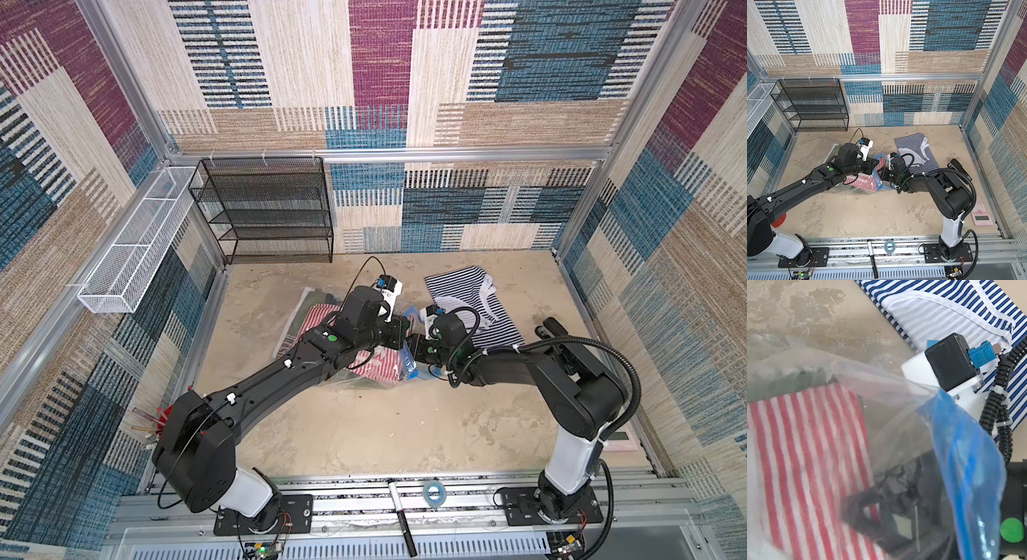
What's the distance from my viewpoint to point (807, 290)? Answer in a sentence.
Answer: Point (807, 290) has a depth from the camera of 0.348 m.
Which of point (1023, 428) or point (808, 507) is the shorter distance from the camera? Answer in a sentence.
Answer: Comparing point (1023, 428) and point (808, 507), the smaller distance from the camera belongs to point (808, 507).
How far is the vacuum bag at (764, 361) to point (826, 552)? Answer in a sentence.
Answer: The Euclidean distance from the vacuum bag at (764, 361) to point (826, 552) measures 0.180 m.
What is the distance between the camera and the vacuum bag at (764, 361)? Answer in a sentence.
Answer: The z-distance from the camera to the vacuum bag at (764, 361) is 0.316 m.
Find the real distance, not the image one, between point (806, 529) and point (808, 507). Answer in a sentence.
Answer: The actual distance between point (806, 529) and point (808, 507) is close to 0.013 m.
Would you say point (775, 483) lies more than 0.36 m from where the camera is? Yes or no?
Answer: no
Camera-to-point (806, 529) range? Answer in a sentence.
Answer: Point (806, 529) lies at roughly 0.233 m from the camera.
